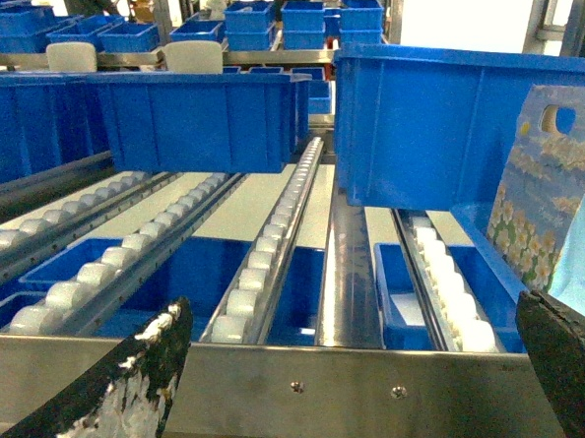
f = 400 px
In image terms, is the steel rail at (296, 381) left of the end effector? Yes.
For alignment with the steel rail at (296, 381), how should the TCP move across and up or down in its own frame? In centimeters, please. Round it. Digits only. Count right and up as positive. [-2, -12]
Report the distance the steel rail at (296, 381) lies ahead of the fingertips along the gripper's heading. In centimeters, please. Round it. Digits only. 7
